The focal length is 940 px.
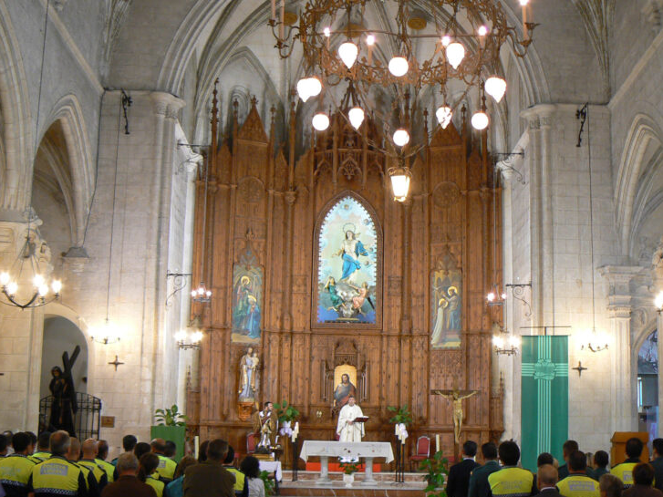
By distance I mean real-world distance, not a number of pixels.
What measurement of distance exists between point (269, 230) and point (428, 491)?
11.6m

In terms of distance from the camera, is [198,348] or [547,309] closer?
[547,309]

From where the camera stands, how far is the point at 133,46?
1879 cm

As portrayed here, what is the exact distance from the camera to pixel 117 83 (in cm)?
1868

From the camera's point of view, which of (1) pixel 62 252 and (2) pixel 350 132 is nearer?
(1) pixel 62 252

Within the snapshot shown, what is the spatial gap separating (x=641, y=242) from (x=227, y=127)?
1084cm

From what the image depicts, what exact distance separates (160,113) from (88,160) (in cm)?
171

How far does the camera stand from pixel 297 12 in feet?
77.2

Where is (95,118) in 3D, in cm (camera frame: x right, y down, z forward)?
(-455, -251, 1831)

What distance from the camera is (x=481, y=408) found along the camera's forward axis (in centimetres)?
2260

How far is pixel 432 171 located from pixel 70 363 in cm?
1031

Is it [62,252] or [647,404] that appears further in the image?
[647,404]

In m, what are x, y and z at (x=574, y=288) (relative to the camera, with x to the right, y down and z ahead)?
(4.67, 0.77, 17.95)

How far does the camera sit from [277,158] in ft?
79.4

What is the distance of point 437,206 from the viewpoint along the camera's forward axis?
943 inches

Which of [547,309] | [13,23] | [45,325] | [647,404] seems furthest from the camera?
[647,404]

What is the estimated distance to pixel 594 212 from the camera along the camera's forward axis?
18201 mm

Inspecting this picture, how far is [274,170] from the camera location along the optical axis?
949 inches

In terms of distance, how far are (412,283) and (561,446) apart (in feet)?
27.4

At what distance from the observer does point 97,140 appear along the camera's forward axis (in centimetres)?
1841

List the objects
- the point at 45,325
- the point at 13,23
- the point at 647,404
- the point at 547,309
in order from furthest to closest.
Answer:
the point at 647,404 → the point at 45,325 → the point at 547,309 → the point at 13,23

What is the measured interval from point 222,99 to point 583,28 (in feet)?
33.1

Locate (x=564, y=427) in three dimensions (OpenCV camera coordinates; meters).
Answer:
(4.06, 3.11, 16.20)
